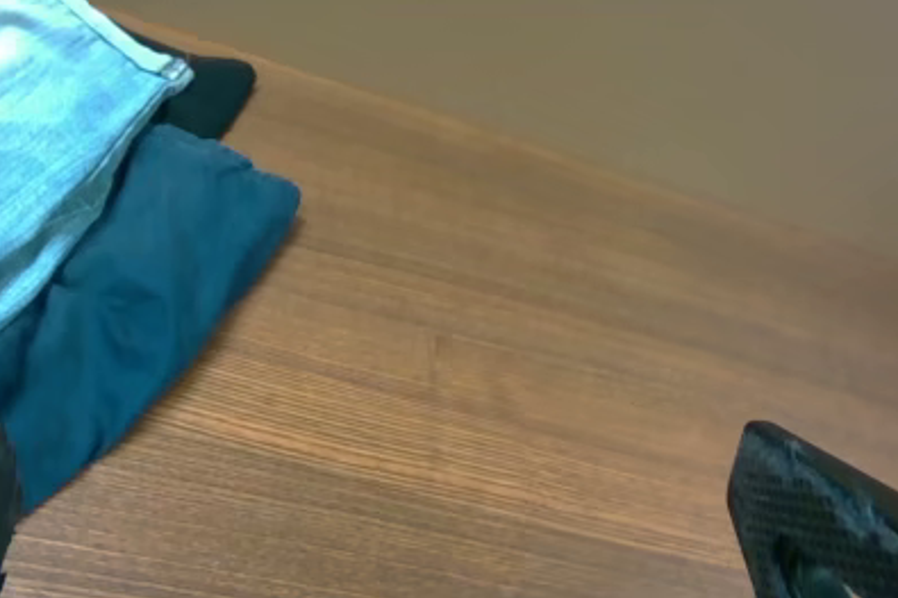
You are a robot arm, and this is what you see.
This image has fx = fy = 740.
Question: Exercise: find the lateral displacement from the fingertips to the navy cloth at 73,369. Give it in cm.
Answer: left by 12

Question: How far ahead of the fingertips, along the approach axis, is the navy cloth at 73,369 in cm? Just the number.
Answer: 16

